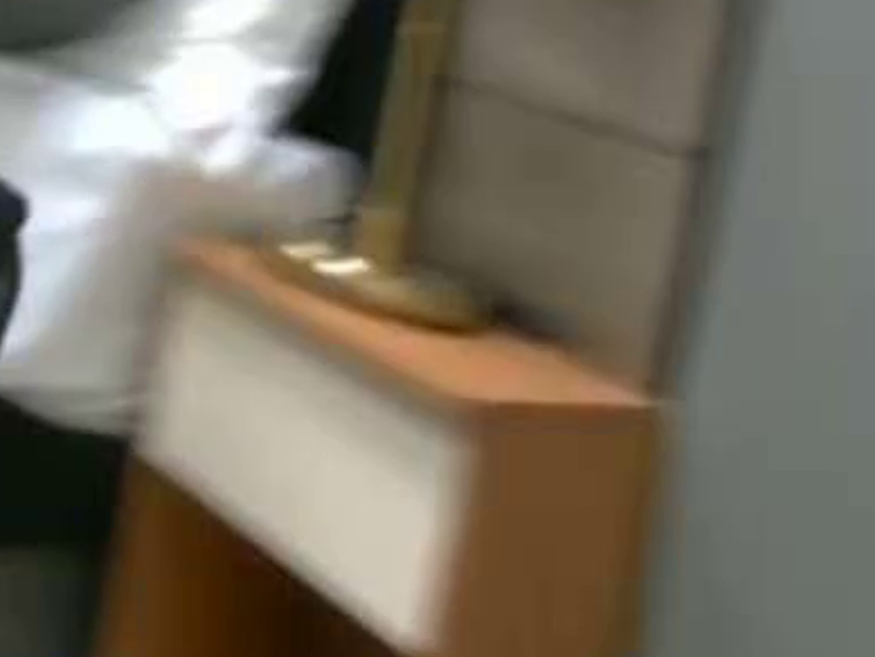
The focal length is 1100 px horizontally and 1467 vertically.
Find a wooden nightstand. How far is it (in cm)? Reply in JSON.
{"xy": [376, 559], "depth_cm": 86.3}
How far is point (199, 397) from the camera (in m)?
1.009
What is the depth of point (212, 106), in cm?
109.6
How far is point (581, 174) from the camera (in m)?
1.130
